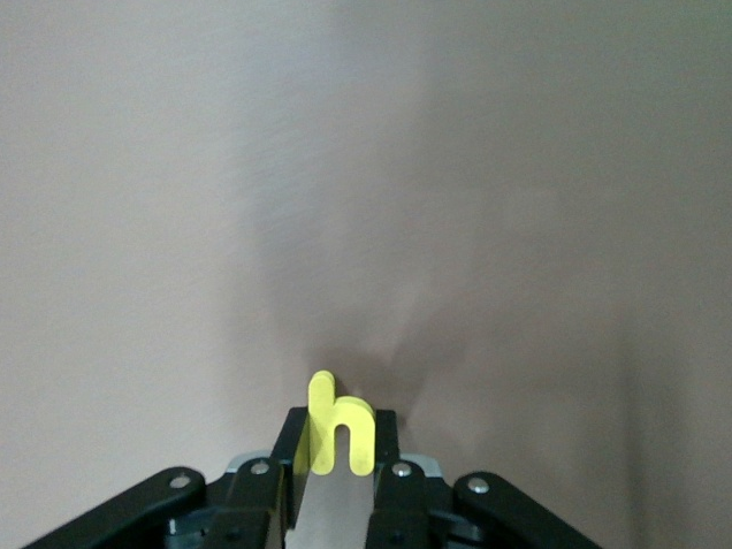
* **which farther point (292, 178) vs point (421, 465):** point (292, 178)
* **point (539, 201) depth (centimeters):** 16.4
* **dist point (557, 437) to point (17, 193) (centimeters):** 22.6
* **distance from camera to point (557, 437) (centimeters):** 16.4
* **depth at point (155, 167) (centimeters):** 17.1
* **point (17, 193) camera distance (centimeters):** 17.3
